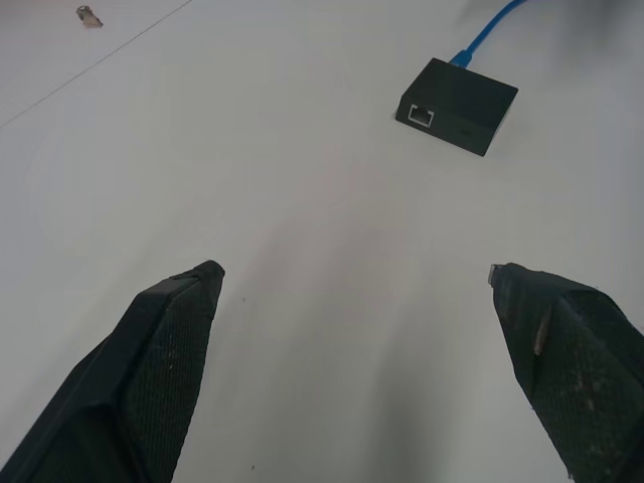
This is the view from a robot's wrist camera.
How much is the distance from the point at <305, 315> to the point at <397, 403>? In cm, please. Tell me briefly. The point at <397, 403> lies at a distance from the point at <305, 315> of about 5.3 cm.
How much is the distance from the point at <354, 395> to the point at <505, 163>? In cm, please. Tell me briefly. The point at <505, 163> lies at a distance from the point at <354, 395> of about 16.5 cm.
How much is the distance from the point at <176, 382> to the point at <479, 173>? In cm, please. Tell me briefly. The point at <479, 173> lies at a distance from the point at <176, 382> of about 20.8 cm.
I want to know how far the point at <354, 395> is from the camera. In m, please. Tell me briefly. Looking through the camera, the point at <354, 395> is about 0.158 m away.
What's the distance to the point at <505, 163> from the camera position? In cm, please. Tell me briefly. The distance from the camera to the point at <505, 163> is 23.5 cm.
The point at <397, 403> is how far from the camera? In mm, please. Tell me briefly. The distance from the camera to the point at <397, 403> is 156 mm.
